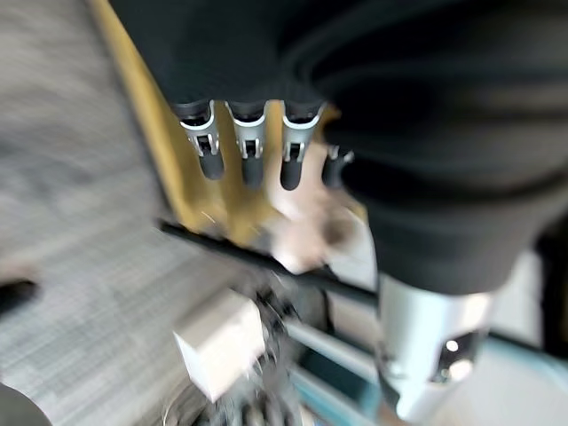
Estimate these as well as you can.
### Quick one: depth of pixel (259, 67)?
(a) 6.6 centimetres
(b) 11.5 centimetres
a

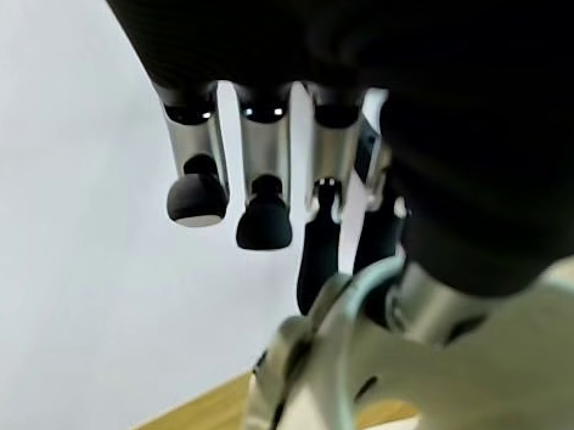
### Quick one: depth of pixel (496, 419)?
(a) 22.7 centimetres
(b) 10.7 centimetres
b

